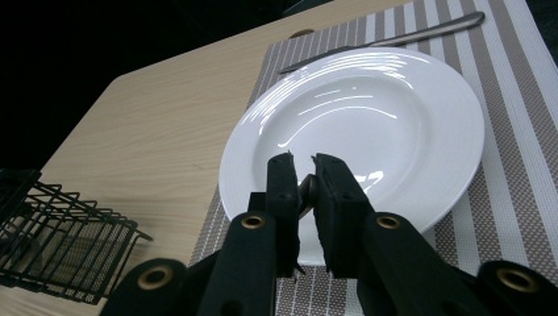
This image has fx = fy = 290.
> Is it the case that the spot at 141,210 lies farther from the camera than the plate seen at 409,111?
Yes
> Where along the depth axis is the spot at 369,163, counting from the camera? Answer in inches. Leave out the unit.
9.4
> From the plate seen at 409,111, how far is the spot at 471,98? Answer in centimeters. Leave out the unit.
4.7
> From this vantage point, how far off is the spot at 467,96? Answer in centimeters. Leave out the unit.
20.0
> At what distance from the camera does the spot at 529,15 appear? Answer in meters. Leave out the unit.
0.259
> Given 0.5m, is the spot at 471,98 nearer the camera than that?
Yes
